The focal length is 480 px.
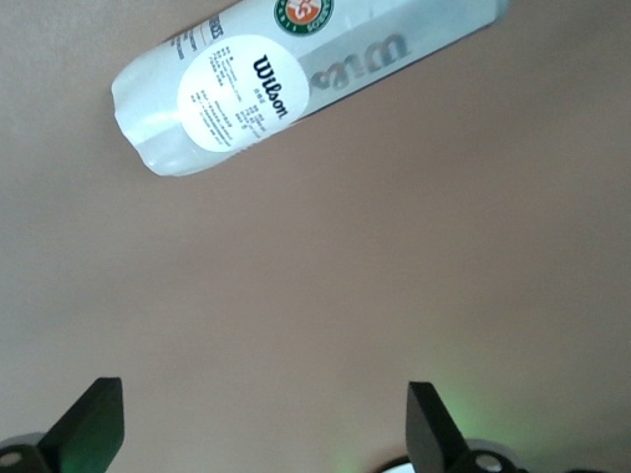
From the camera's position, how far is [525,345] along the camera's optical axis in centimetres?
49.0

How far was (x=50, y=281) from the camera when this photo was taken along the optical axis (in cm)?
38.7

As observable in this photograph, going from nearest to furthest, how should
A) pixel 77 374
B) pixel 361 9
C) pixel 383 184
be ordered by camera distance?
pixel 361 9 < pixel 383 184 < pixel 77 374

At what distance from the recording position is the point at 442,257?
16.36 inches

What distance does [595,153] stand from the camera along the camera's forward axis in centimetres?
37.5

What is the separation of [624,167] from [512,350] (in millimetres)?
205

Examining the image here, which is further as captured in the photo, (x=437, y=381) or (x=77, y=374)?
(x=437, y=381)

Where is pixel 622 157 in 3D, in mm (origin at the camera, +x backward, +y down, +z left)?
(-380, -62, -239)

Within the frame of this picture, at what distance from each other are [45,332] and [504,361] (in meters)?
0.44

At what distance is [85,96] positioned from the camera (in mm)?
309

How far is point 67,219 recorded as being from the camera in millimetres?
357

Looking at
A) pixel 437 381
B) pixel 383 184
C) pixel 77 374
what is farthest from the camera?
pixel 437 381

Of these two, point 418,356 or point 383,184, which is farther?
point 418,356

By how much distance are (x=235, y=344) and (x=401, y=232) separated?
7.26 inches

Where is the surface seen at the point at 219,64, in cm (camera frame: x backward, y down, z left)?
(-24.2, -8.8, 4.9)

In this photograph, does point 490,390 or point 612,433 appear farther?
point 612,433

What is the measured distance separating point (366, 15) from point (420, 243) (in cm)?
21.5

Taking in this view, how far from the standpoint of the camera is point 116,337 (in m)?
0.43

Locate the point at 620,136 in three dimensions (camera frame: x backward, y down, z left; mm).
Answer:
(-370, -76, -230)

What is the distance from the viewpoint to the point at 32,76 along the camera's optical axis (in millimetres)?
298

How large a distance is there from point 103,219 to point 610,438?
629 mm

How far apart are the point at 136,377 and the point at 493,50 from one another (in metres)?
0.41

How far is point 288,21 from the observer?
0.24m
